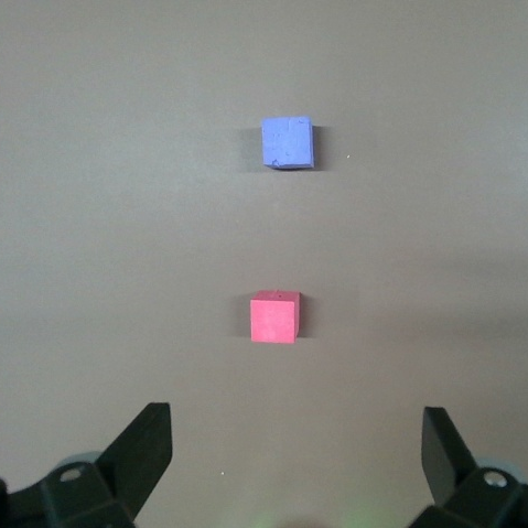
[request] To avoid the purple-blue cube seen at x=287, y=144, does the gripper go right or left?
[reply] Right.
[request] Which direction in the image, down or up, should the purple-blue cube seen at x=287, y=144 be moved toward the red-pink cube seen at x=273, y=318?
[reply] Down.
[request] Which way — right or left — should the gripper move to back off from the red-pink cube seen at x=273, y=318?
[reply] Right.
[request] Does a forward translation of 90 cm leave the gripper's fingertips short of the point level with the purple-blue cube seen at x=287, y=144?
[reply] Nope.
